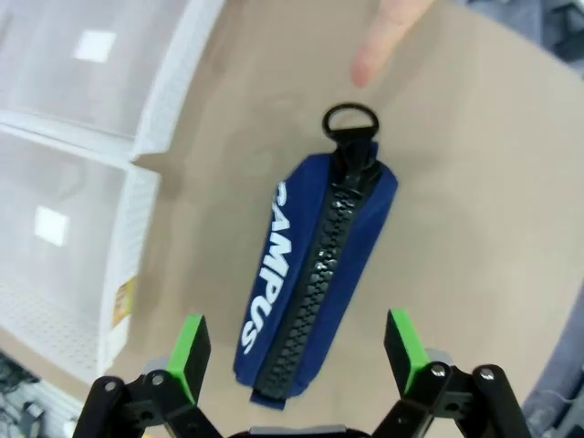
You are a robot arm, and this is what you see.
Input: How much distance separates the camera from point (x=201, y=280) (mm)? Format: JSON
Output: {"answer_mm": 306}
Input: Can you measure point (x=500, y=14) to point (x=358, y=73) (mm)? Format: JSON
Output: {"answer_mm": 1364}
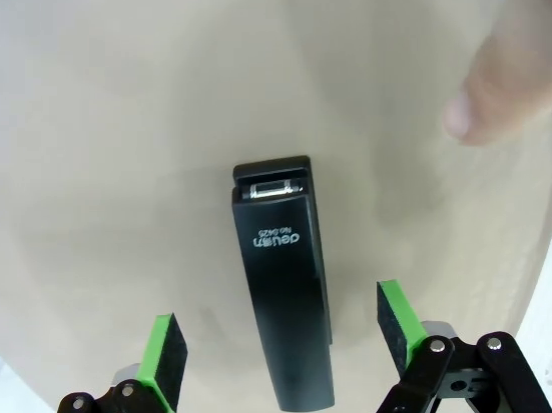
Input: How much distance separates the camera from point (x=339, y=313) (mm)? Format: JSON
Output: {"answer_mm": 199}
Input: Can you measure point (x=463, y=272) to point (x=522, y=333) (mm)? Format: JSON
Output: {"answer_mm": 101}
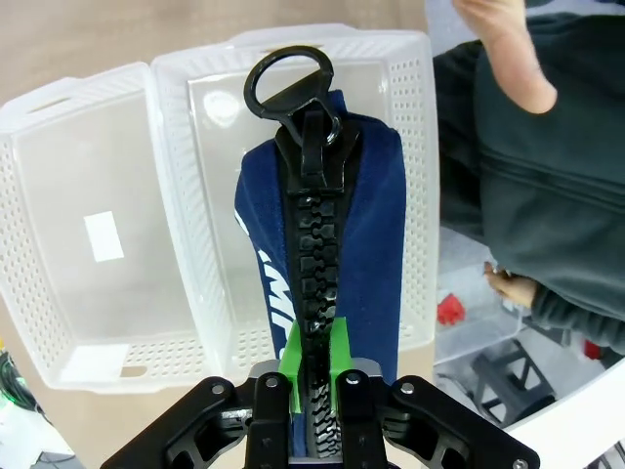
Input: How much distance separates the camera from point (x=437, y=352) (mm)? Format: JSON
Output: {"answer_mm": 1410}
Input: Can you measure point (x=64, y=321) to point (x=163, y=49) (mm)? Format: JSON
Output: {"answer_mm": 325}
